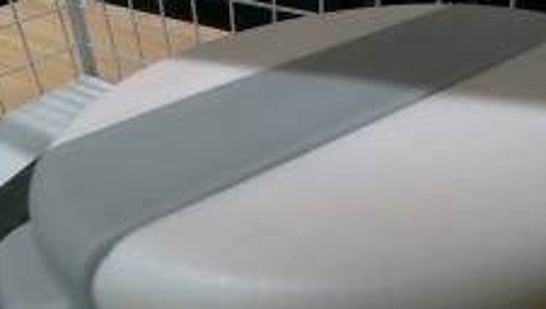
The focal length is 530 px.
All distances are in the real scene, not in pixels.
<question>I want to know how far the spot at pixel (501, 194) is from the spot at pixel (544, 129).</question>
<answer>14 mm.</answer>
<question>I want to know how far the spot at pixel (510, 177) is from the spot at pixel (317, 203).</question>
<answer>21 mm.</answer>
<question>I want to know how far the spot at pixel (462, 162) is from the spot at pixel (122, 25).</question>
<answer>434 mm.</answer>
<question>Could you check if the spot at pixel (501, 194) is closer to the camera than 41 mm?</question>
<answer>Nope.</answer>
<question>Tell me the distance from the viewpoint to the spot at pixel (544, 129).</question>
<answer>61 mm.</answer>
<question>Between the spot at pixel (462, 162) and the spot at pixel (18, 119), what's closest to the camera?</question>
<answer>The spot at pixel (462, 162).</answer>
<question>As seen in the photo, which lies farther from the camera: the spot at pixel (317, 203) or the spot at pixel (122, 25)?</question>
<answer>The spot at pixel (122, 25).</answer>
